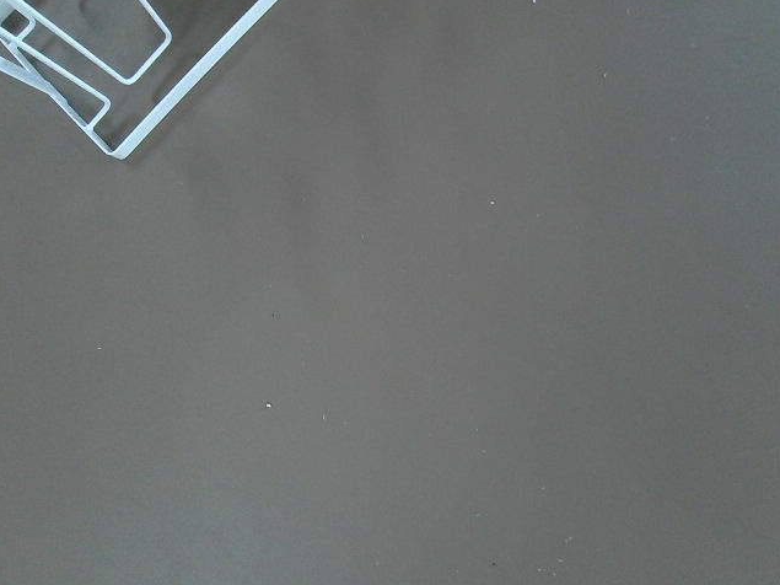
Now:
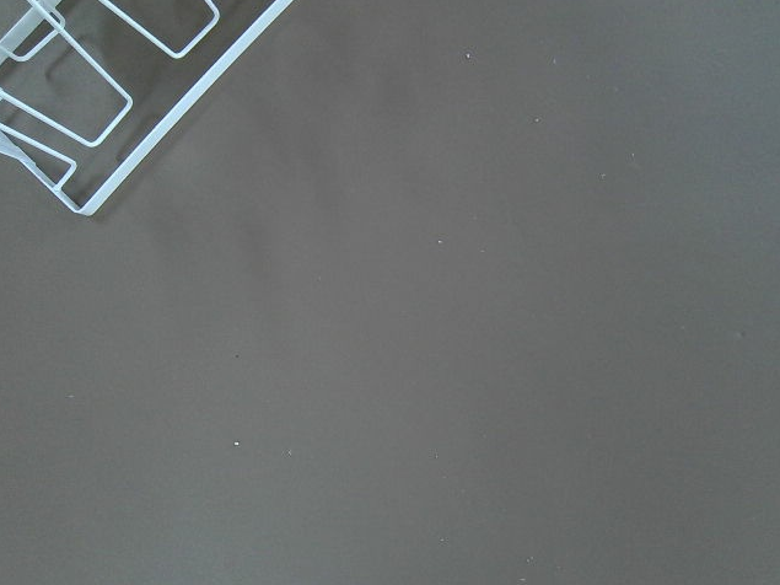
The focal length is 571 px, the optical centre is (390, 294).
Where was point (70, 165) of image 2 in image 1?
[104, 103]
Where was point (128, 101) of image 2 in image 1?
[167, 36]
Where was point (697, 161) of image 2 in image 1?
[776, 128]
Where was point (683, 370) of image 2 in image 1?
[745, 352]
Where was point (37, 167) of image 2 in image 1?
[68, 105]
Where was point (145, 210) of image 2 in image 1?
[181, 155]
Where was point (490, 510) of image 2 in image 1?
[530, 487]
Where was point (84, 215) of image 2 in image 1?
[116, 158]
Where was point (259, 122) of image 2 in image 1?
[305, 65]
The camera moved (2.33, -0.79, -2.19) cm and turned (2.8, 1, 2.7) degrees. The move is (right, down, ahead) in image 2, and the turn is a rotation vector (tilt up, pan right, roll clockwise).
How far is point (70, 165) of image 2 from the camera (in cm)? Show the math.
Match in image 1: (104, 103)
Lens distortion: small
Without the rotation = (104, 103) rotated by (-2.8, -1, -2.7) degrees = (88, 146)
Shift in y = 146 − 165 = -19 px
Pixels from centre = 146 − 294 = -148 px
Depth = (focal length × move down − pixels from centre × move ahead) ÷ shift = (571 × (-0.79) − (-148) × (-2.19)) ÷ (-19) = (-451.09 − 324.12) ÷ (-19) = -775.21 ÷ (-19) = 40.8 cm
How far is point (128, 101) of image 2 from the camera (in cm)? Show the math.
Match in image 1: (167, 36)
Lens distortion: small
Without the rotation = (167, 36) rotated by (-2.8, -1, -2.7) degrees = (149, 78)
Shift in y = 78 − 101 = -23 px
Pixels from centre = 78 − 294 = -216 px
Depth = (focal length × move down − pixels from centre × move ahead) ÷ shift = (571 × (-0.79) − (-216) × (-2.19)) ÷ (-23) = (-451.09 − 473.04) ÷ (-23) = -924.13 ÷ (-23) = 40.2 cm
